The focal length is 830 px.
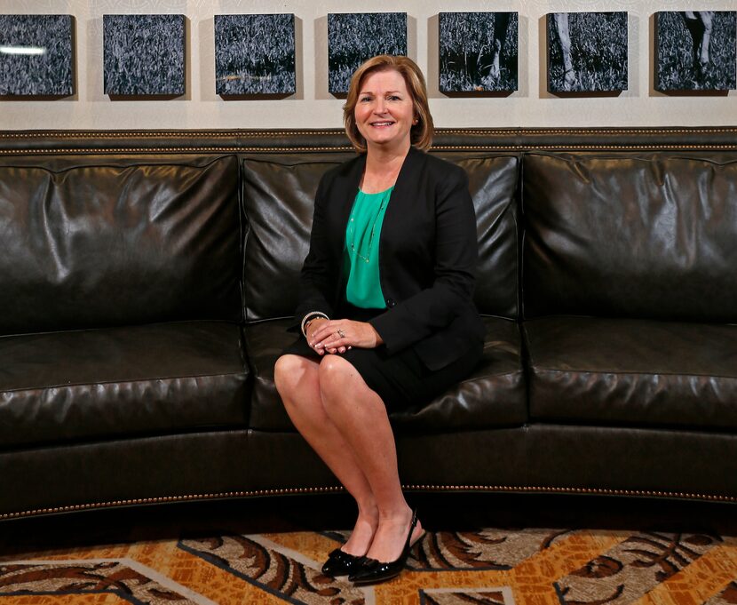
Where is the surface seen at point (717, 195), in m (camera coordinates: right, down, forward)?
(1.05, -0.32, 2.51)

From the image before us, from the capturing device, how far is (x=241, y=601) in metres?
1.80

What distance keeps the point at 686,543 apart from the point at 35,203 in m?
2.04

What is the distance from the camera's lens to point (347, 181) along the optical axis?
2248mm

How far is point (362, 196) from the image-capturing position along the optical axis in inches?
87.0

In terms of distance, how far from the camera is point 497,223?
2572 mm

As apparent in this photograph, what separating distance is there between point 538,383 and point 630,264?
2.12 feet

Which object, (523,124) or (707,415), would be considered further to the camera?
(523,124)

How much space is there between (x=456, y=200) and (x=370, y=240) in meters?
0.24

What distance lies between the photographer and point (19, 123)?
9.96 feet

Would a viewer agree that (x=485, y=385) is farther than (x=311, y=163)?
No

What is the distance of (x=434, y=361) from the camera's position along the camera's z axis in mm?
1991

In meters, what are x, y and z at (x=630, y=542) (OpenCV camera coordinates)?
(0.65, 0.60, 2.07)

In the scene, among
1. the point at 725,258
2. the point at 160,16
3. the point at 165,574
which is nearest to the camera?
the point at 165,574

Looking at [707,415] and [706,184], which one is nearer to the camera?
[707,415]

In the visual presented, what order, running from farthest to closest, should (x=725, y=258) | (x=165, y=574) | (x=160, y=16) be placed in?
(x=160, y=16)
(x=725, y=258)
(x=165, y=574)

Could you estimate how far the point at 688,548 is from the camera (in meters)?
2.04

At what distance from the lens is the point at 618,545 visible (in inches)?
81.0

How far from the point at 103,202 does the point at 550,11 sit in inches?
68.1

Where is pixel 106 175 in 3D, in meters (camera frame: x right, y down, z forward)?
(-0.81, -0.39, 2.55)

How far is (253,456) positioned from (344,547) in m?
0.31

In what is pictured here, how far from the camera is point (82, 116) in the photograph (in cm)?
305

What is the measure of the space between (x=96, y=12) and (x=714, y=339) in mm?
2367
